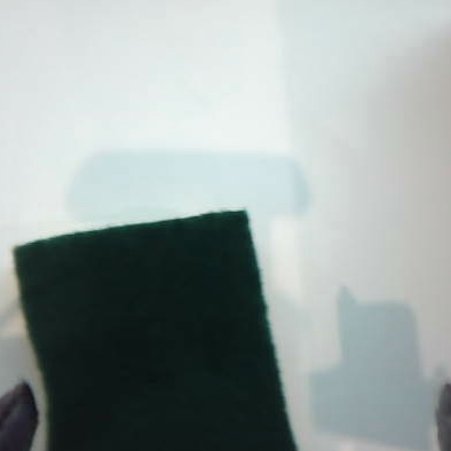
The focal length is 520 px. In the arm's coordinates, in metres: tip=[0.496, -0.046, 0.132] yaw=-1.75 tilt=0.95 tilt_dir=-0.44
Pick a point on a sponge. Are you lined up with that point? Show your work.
Sponge: at (147, 322)
Where the gripper would land if it went straight down: (178, 404)
Gap right in the image ≈ -0.012 m
Gap up in the image ≈ 0.022 m
Image right, in the arm's axes = (cos(yaw), sin(yaw)) = (cos(-1.75), sin(-1.75)) = (-0.178, -0.984)
Image up, in the arm's axes = (-sin(yaw), cos(yaw)) = (0.984, -0.178)
Move = gap right × image right + gap up × image up = -0.012 × (-0.178, -0.984) + 0.022 × (0.984, -0.178) = (0.024, 0.008) m
Goal = tip + move = (0.496, -0.046) + (0.024, 0.008) = (0.520, -0.038) m
Length of the move = √(0.024² + 0.008²) = 0.025 m
Lined up (within 0.02 m)? 0.025 ≥ 0.02, so no
